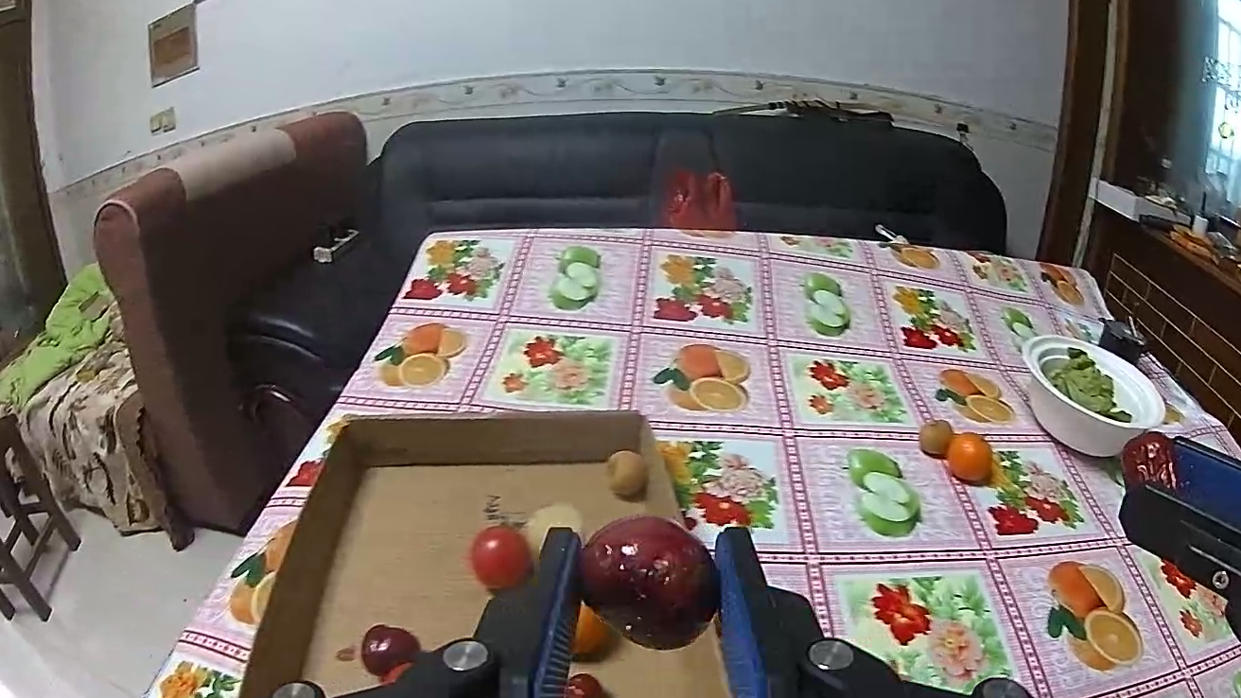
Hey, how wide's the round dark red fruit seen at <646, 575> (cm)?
2.9 centimeters

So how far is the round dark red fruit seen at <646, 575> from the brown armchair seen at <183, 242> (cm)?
133.2 centimeters

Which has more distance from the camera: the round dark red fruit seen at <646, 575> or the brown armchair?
The brown armchair

